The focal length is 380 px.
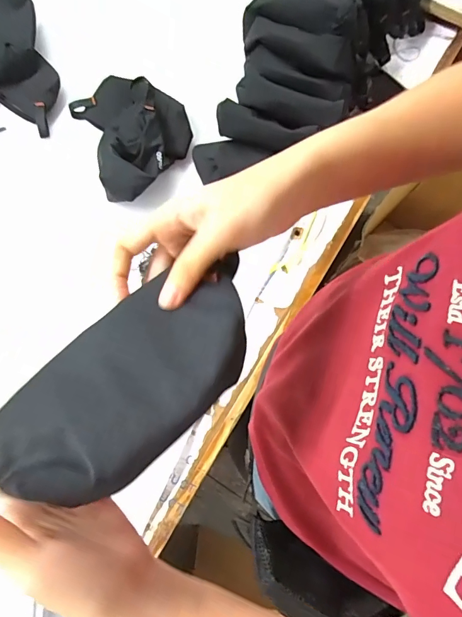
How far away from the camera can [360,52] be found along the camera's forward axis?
0.61 metres

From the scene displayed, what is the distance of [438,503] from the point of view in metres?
0.17

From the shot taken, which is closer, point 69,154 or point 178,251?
point 178,251

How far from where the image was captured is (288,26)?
588mm

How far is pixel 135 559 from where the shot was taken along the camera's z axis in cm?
23.1

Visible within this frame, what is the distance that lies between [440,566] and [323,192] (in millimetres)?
219

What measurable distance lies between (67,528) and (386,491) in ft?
0.61

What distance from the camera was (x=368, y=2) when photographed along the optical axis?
0.59m

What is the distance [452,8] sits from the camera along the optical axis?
0.67m

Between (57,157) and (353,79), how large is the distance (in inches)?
19.54

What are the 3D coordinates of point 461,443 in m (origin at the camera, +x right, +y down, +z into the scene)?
(0.101, 0.060, 0.175)

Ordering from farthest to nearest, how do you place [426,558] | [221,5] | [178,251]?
[221,5], [178,251], [426,558]

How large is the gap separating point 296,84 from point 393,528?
23.19 inches

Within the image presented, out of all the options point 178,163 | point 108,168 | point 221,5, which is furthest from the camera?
point 221,5

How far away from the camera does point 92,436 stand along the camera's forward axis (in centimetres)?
19.7

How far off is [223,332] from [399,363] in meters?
0.10

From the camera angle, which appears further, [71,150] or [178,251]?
[71,150]

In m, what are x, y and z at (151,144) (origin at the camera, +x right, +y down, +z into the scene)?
(-0.123, -0.249, 0.585)

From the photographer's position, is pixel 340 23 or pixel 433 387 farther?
pixel 340 23

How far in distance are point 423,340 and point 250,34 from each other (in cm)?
61.2

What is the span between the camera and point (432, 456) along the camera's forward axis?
7.15 inches

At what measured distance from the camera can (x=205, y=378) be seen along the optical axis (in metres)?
0.20

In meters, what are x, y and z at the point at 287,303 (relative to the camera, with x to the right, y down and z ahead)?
(0.085, -0.007, 0.605)
